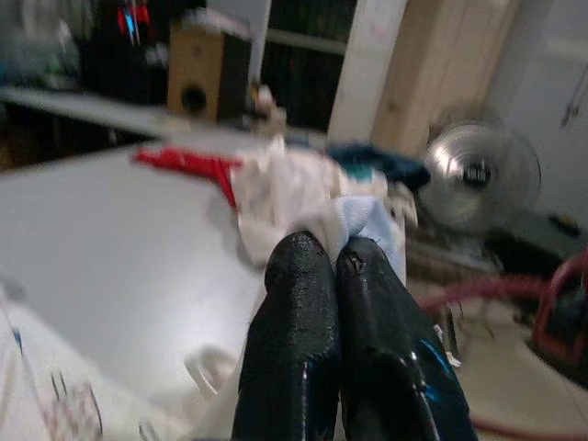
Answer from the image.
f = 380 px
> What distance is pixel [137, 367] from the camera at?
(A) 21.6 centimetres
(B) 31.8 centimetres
B
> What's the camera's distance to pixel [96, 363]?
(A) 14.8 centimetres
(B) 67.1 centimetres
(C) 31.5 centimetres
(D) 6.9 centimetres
C
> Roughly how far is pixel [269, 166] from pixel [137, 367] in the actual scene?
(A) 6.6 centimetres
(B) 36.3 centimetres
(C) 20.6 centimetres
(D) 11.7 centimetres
B
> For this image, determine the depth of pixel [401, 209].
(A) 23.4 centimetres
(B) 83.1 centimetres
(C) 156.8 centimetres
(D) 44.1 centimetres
B
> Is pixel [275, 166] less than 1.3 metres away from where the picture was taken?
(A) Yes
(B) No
A
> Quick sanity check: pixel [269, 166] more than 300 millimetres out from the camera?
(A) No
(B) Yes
B
